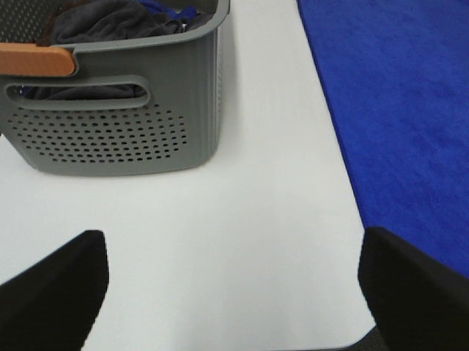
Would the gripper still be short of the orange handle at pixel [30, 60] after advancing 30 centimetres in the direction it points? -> no
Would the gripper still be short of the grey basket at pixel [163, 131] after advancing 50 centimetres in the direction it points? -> no
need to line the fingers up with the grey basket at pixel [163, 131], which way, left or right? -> left
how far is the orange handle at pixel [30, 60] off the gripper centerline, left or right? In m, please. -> My estimate is 0.15 metres to the left.
